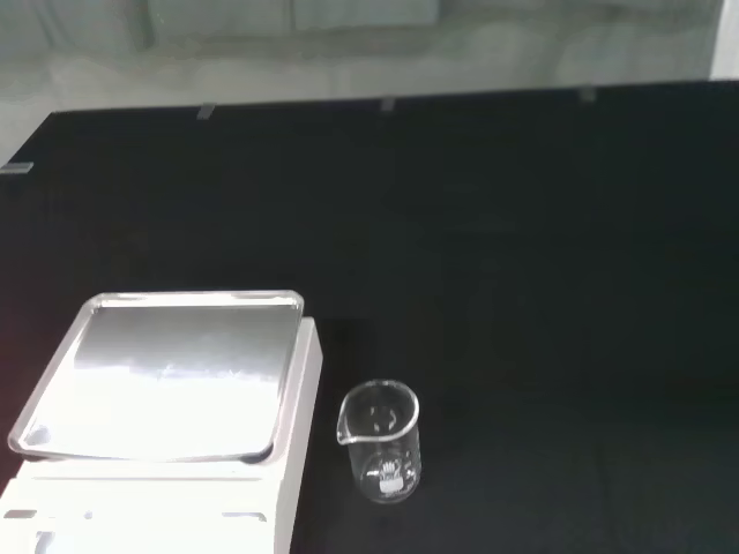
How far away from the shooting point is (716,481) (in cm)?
49.6

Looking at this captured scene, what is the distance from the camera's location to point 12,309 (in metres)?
0.704

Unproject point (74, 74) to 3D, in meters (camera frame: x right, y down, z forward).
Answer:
(-0.484, -0.332, 1.156)

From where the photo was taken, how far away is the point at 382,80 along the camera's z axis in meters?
1.080

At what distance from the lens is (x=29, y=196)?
866mm

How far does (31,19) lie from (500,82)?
734 mm

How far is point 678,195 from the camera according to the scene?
757 millimetres

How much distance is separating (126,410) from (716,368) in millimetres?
455

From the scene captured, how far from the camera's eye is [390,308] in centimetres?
65.8

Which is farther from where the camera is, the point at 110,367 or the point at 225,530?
the point at 110,367

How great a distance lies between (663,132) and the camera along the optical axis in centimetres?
85.9

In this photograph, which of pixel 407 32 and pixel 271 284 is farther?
pixel 407 32

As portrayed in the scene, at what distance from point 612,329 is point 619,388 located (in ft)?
0.221

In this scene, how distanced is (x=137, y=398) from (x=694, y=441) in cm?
40.3

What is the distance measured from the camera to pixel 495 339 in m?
0.615

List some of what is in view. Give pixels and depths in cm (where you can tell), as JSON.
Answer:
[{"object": "beaker", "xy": [382, 441]}, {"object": "scale", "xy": [173, 404], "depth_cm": 49.5}]

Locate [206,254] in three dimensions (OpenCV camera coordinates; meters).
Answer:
(-0.176, -0.025, 0.748)

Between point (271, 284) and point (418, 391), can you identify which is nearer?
point (418, 391)
